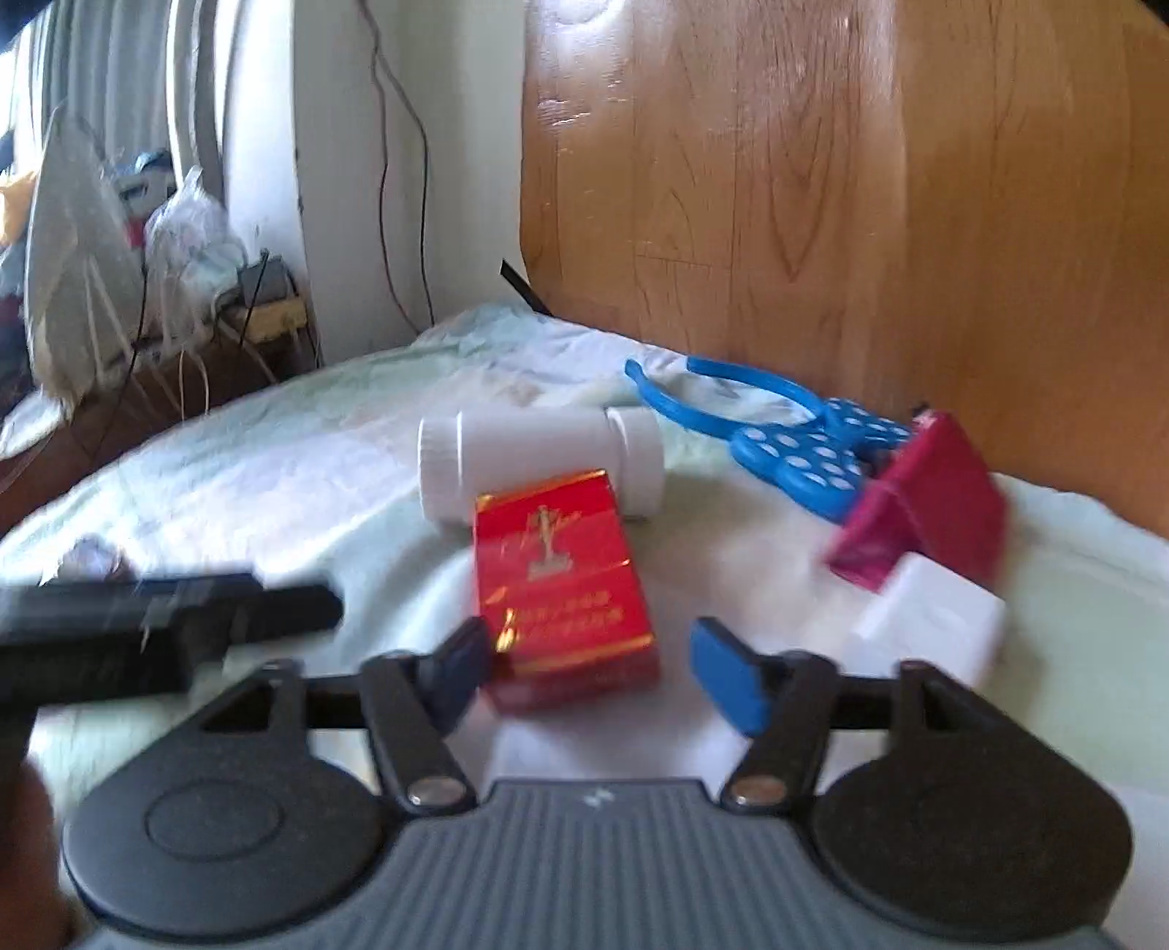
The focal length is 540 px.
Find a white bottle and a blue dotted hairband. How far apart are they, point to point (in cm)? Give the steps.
White bottle: at (532, 468), depth ≈ 21.1 cm
Blue dotted hairband: at (790, 438), depth ≈ 28.5 cm
Difference in the image plane ≈ 13.3 cm
Depth difference = 28.5 - 21.1 = 7.4 cm
Total distance = √(difference in the image plane² + depth difference²) = √(13.3² + 7.4²) = 15.2 cm
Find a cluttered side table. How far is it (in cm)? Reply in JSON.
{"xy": [248, 313], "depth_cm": 59.0}
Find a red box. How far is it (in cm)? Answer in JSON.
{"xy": [562, 584], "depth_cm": 16.3}
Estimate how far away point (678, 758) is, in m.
0.152
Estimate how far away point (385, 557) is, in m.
0.219
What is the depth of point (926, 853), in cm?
3.8
